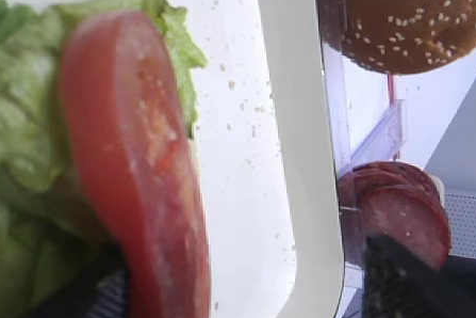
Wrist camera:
How far does the frilly lettuce leaf near x=9, y=112 sit from the gripper fingertips? Measure in cm. Leave out the unit.
Answer: 6.3
